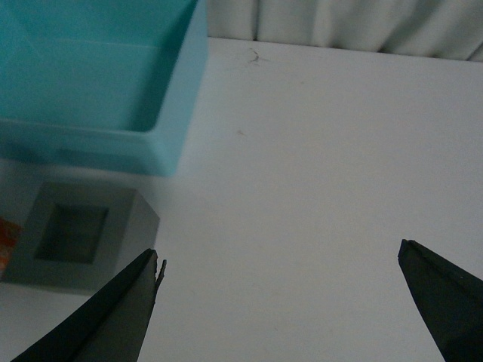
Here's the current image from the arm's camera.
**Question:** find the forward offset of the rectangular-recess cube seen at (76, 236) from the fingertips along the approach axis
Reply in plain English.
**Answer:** Along the gripper's pointing direction, the rectangular-recess cube seen at (76, 236) lies ahead of the fingertips by 13.3 cm.

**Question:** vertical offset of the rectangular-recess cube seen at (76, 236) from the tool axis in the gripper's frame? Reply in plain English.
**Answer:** The up/down offset of the rectangular-recess cube seen at (76, 236) from the tool axis, in the tool frame, is 10.5 cm down.

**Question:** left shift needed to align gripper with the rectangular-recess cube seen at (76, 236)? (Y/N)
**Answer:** Y

